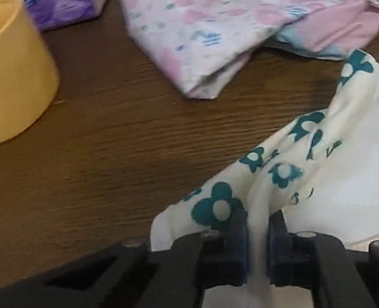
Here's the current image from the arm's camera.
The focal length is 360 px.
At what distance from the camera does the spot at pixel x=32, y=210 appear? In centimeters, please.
21.3
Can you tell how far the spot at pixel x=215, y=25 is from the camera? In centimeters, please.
21.6
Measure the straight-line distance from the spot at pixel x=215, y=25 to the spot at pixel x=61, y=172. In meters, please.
0.137
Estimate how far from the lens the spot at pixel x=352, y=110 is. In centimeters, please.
15.8
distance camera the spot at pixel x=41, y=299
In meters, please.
0.071
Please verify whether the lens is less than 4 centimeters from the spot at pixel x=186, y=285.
No.
